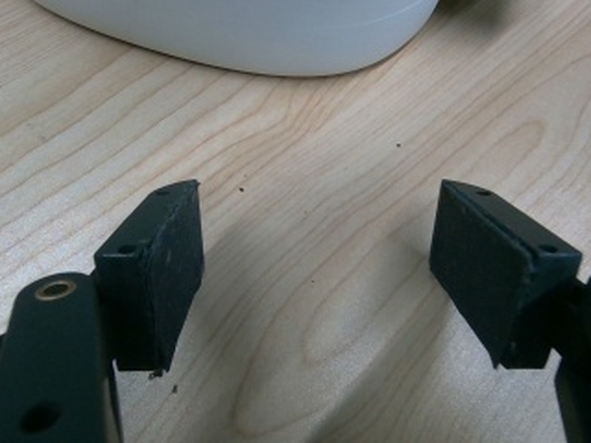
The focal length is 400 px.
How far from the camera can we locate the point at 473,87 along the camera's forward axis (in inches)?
5.35

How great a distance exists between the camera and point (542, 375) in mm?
96

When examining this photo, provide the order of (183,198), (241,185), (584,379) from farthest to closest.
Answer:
1. (241,185)
2. (183,198)
3. (584,379)

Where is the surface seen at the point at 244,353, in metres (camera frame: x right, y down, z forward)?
(-0.012, 0.032, 0.097)

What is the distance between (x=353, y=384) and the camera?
0.309 ft

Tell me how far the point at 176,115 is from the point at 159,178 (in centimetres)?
2.4

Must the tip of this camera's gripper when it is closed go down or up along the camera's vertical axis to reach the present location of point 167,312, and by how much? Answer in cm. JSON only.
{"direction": "down", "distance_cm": 2.2}

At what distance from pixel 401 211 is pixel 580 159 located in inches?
2.39

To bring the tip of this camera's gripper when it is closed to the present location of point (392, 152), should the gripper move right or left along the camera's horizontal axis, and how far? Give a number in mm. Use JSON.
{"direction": "right", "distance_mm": 26}

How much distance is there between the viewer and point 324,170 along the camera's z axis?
0.394 ft

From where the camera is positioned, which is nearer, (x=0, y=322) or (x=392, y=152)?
(x=0, y=322)

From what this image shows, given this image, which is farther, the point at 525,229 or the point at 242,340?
the point at 242,340

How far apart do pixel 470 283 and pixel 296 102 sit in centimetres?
8.0

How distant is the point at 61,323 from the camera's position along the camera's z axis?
0.058m

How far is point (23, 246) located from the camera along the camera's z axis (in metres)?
0.107

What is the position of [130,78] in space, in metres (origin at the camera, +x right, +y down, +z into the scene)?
(-0.056, -0.048, 0.134)

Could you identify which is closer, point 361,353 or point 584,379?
point 584,379

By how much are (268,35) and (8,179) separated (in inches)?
3.45

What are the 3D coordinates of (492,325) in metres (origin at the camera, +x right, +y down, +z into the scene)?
(0.036, 0.019, 0.073)

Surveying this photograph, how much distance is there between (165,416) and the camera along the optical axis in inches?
3.56

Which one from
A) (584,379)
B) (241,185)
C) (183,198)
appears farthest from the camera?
(241,185)

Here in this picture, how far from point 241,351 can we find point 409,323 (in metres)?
0.042

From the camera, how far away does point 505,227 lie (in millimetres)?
70

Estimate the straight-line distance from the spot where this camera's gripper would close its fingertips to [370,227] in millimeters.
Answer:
19

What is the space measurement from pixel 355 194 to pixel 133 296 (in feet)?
0.230

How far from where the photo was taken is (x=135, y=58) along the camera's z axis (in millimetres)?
139

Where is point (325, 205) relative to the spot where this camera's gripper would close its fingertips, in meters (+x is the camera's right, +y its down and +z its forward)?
(0.005, 0.000, 0.007)
